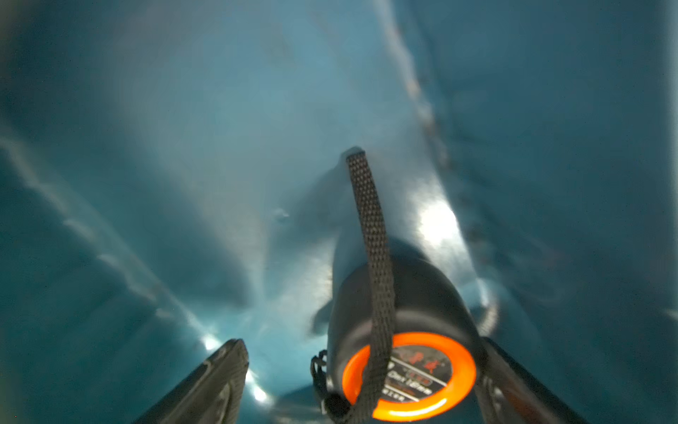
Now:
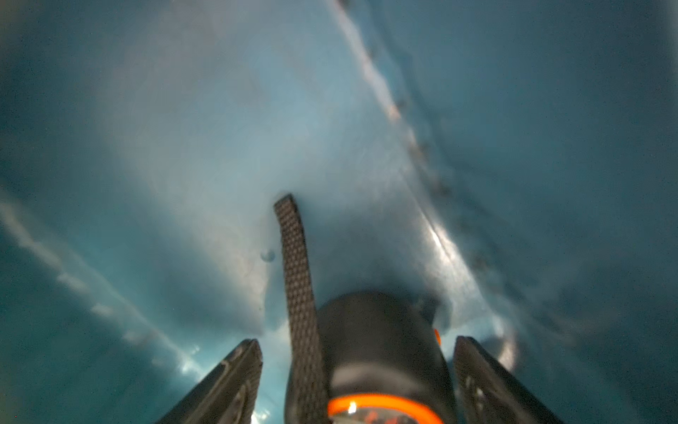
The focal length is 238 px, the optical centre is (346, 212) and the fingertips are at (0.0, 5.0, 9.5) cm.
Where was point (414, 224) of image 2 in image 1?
[418, 195]
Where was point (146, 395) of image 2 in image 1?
[152, 341]
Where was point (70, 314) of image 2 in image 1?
[78, 258]
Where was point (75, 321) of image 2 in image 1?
[84, 265]
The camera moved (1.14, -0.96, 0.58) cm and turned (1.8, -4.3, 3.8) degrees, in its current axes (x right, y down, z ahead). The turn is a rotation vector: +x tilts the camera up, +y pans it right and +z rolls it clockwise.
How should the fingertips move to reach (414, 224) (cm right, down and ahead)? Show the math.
In image 1: (418, 195)
Lens distortion: small
Without the rotation = (418, 195) rotated by (-1.8, 4.3, -3.8) degrees = (437, 197)
Parallax in y = 197 - 224 = -27 px
Pixels from centre = 197 - 212 = -15 px
Depth = (focal length · move down - pixels from centre · move ahead) / parallax = (238 · (-0.96) - (-15) · 0.58) / (-27) = (-228.48 - (-8.7)) / (-27) = -219.78 / (-27) = 8.1 cm
Right of the camera = (x - centre x) · depth / focal length = (414 - 346) · 8.1 / 238 = 2.3 cm
Down from the camera = (y - centre y) · depth / focal length = (224 - 212) · 8.1 / 238 = 0.4 cm
Offset = (right, down, depth) - fingertips = (2.3, 0.4, 8.1) - (0.0, 5.0, 9.5) = (2.3, -4.6, -1.4) cm
Would closing now pinch that exact spot? no
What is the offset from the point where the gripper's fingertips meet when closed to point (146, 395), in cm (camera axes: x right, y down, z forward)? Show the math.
In image 1: (152, 341)
Lens distortion: small
Without the rotation = (152, 341) rotated by (-1.8, 4.3, -3.8) degrees = (186, 355)
Parallax in x = 186 - 146 = 40 px
Pixels from centre = 186 - 346 = -160 px
Depth = (focal length · move right - pixels from centre · move ahead) / parallax = (238 · 1.14 - (-160) · 0.58) / 40 = (271.32 - (-92.8)) / 40 = 364.12 / 40 = 9.1 cm
Right of the camera ≈ -7.7 cm
Down from the camera ≈ 6.6 cm
Offset = (right, down, depth) - fingertips = (-7.7, 6.6, 9.1) - (0.0, 5.0, 9.5) = (-7.7, 1.6, -0.4) cm
Would closing now pinch that exact spot? no
